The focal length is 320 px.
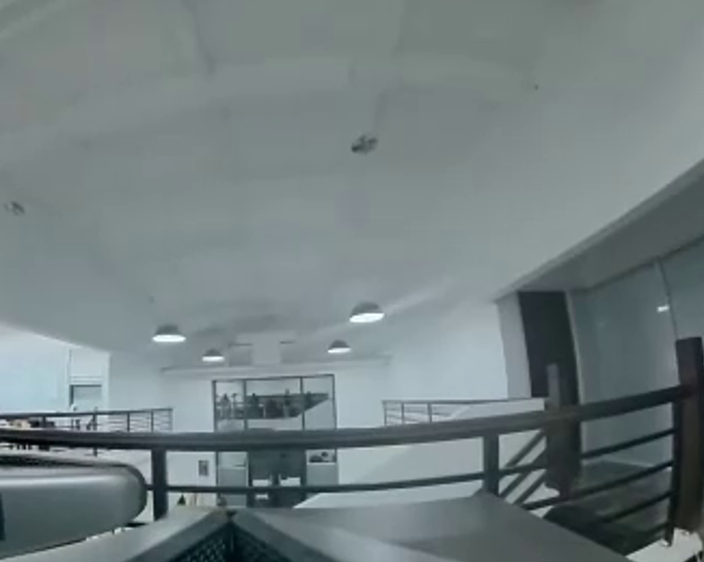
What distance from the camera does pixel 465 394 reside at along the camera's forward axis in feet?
16.501

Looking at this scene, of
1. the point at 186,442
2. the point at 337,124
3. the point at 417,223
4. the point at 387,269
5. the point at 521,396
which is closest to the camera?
the point at 186,442

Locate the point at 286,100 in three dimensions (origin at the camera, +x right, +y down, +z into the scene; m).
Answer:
(-0.491, -1.626, 2.855)

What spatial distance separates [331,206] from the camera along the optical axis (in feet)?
14.825

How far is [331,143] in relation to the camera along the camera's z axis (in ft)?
11.484

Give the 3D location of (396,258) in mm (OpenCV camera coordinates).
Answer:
(790, -407, 6203)

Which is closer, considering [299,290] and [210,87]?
[210,87]

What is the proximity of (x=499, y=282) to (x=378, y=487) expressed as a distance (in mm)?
3151

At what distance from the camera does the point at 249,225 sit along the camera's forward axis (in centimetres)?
451.2

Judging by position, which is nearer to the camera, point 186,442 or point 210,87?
point 186,442

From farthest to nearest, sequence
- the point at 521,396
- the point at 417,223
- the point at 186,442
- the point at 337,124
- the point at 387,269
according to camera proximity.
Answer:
the point at 387,269
the point at 417,223
the point at 521,396
the point at 337,124
the point at 186,442

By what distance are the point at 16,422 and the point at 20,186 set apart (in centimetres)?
367.2

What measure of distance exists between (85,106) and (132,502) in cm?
336.8

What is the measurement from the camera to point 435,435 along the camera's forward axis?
1297mm

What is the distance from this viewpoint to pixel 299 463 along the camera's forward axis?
7.446 meters

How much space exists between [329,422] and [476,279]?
4943 mm

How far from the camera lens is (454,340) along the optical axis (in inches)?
215.04

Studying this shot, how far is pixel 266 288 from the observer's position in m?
6.243

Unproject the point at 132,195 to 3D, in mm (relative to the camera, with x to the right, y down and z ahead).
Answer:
(-2462, -1143, 3319)

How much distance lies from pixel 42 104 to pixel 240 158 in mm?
1994

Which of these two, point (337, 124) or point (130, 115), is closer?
point (130, 115)

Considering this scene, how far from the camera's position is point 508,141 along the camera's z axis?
3434 millimetres

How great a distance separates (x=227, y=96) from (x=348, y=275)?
422.9 centimetres
